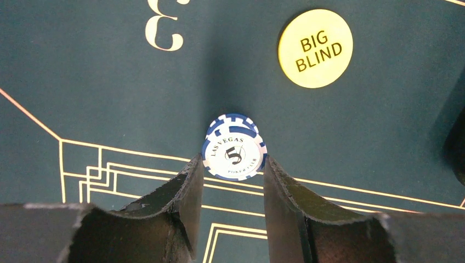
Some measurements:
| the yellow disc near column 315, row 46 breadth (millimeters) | 50 |
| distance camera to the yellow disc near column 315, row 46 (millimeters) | 157 |
